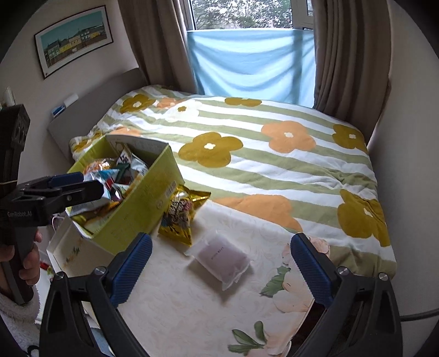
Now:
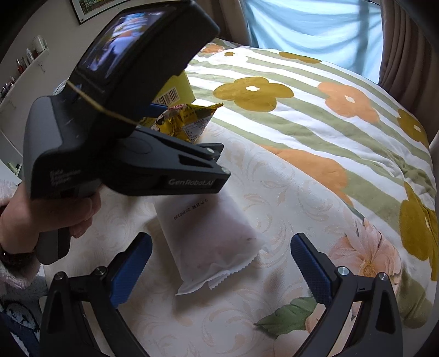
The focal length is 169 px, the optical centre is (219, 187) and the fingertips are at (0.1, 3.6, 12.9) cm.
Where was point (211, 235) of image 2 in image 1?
[229, 260]
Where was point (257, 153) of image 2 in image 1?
[234, 215]
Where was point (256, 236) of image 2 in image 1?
[247, 255]
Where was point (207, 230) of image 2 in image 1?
[227, 259]
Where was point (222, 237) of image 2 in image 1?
[234, 259]
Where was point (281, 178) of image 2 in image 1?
[250, 226]
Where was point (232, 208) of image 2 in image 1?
[234, 247]
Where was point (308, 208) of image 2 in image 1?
[266, 237]
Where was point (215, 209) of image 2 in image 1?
[227, 249]
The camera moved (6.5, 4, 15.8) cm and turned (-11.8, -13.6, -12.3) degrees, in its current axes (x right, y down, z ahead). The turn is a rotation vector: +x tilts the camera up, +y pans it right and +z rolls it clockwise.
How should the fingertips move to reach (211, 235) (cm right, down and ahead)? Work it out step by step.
Match in image 1: (229, 260)
Lens distortion: small
Corrected for the turn = (229, 260) rotated by (11.8, 13.6, 12.3) degrees = (256, 228)
Parallax in x = 256 - 211 = 45 px
Pixels from centre = 256 - 219 = 37 px
Depth = (focal length * move right - pixels from centre * move ahead) / parallax = (169 * 6.5 - 37 * 15.8) / 45 = (1098.5 - 584.6) / 45 = 513.9 / 45 = 11.4 cm
Right of the camera ≈ -0.6 cm
Down from the camera ≈ 3.4 cm
From the fingertips = (right, down, depth) - fingertips = (-0.6, 3.4, 11.4) - (0.1, 3.6, 12.9) = (-0.7, -0.2, -1.5) cm
Would closing now pinch that exact spot? yes
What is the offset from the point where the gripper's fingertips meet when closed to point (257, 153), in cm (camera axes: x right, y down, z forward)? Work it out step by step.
Match in image 1: (234, 215)
Lens distortion: small
Corrected for the turn = (234, 215) rotated by (11.8, 13.6, 12.3) degrees = (272, 188)
Parallax in y = 188 - 153 = 35 px
Pixels from centre = 188 - 187 = 1 px
Depth = (focal length * move down - pixels from centre * move ahead) / parallax = (169 * 4 - 1 * 15.8) / 35 = (676 - 15.8) / 35 = 660.2 / 35 = 18.9 cm
Right of the camera = (x - centre x) * depth / focal length = (257 - 219) * 18.9 / 169 = 4.2 cm
Down from the camera = (y - centre y) * depth / focal length = (153 - 187) * 18.9 / 169 = -3.8 cm
From the fingertips = (right, down, depth) - fingertips = (4.2, -3.8, 18.9) - (0.1, 3.6, 12.9) = (4.1, -7.4, 6.0) cm
Would closing now pinch that exact spot? no
